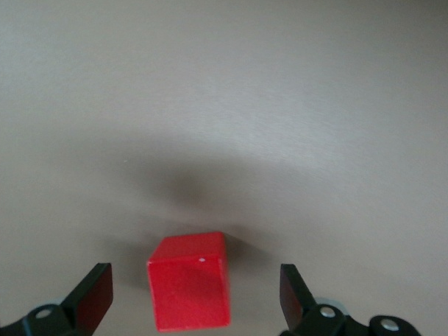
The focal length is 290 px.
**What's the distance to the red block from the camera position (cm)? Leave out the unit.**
18.4

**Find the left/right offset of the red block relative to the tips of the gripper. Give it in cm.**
left 0.8

